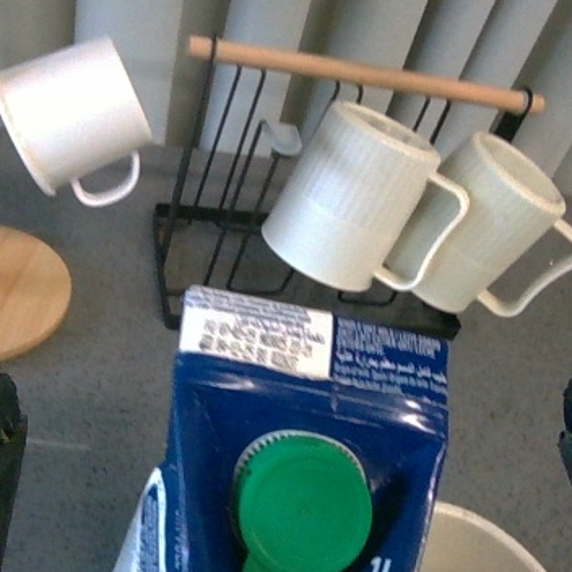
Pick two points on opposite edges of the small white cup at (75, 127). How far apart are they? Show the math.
Actual size ≈ 6.8 cm
Edges: (18, 152), (139, 101)
Apparent size = √((139 − 18)² + (152 − 101)²) = 131 px
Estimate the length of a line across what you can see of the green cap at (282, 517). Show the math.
Actual size ≈ 3.0 cm
Edges: (234, 517), (371, 517)
Apparent size = 371 − 234 = 137 px
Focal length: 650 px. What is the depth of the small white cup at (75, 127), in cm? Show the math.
Depth = focal length × actual size / apparent size = 650 × 6.8 / 131 = 33.7 cm
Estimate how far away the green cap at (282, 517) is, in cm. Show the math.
Depth = focal length × actual size / apparent size = 650 × 3.0 / 137 = 14.2 cm
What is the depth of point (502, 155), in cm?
42.6
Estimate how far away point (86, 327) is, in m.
0.426
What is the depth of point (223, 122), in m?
0.454
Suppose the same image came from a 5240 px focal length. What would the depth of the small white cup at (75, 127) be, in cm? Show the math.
Depth = focal length × actual size / apparent size = 5240 × 6.8 / 131 = 272.0 cm
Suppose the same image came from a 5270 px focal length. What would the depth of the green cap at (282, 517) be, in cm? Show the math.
Depth = focal length × actual size / apparent size = 5270 × 3.0 / 137 = 115.4 cm
